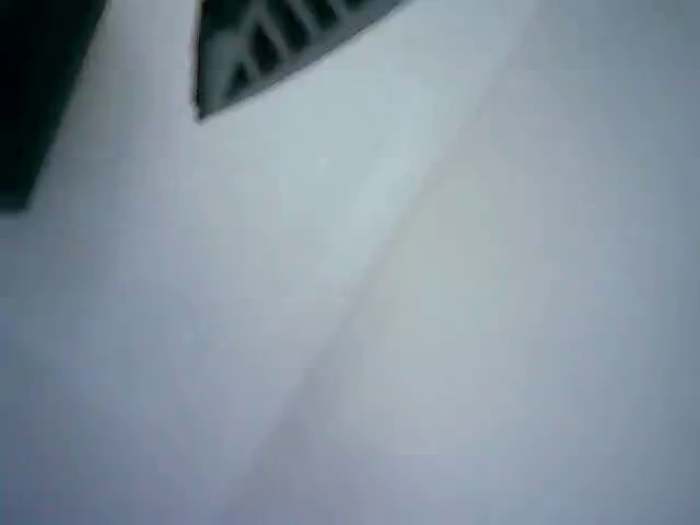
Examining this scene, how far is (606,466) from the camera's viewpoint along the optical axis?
17.2cm

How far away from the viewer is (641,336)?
167 mm

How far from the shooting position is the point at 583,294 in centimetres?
17.0

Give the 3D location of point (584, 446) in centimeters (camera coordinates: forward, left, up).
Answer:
(17.3, -8.4, -6.7)

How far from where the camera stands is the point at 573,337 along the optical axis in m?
0.172

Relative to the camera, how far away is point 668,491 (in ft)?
0.553

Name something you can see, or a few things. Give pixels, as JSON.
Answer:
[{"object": "paper", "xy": [438, 327]}]

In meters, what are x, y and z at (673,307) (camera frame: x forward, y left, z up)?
(0.165, -0.109, -0.018)

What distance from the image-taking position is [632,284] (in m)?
0.167

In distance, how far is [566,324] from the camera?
0.172m

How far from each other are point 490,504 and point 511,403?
3.9 centimetres

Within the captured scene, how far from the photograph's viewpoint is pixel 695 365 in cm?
16.5

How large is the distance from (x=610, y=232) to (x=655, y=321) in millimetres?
33

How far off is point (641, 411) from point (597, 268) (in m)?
0.051

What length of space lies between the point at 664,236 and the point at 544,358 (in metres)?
0.056
